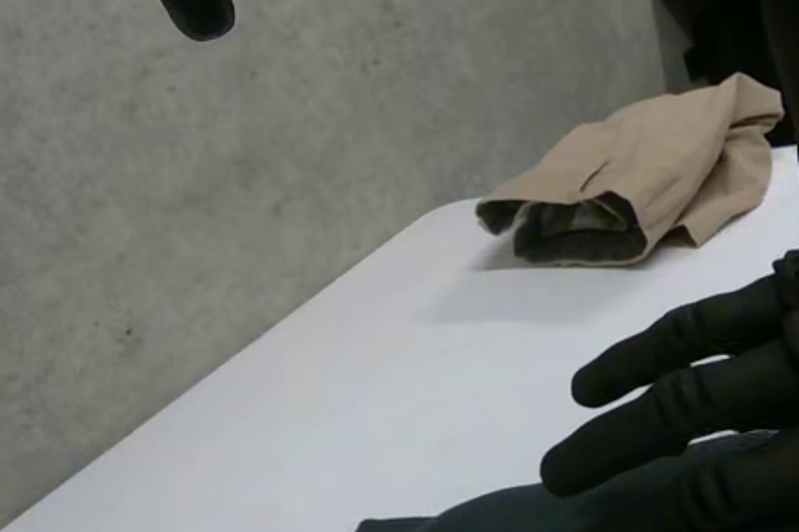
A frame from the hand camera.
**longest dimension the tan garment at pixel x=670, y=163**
25.9 centimetres

